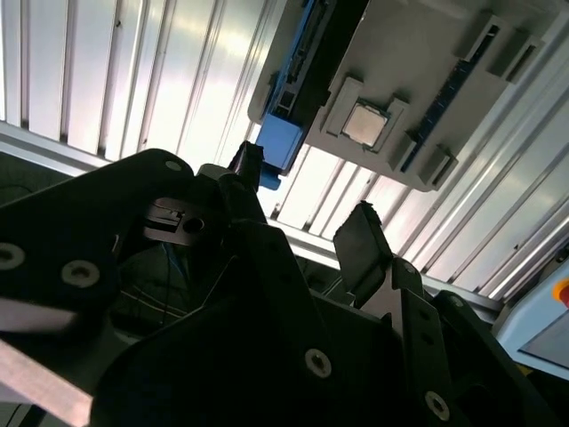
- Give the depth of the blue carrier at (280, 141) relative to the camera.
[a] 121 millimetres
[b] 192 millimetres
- b
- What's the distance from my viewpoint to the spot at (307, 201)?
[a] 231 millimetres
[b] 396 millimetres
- b
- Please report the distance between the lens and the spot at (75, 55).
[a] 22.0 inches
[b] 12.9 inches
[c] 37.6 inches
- b
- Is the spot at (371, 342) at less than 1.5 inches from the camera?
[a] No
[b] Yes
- a
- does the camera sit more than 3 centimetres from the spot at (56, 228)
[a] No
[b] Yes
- b
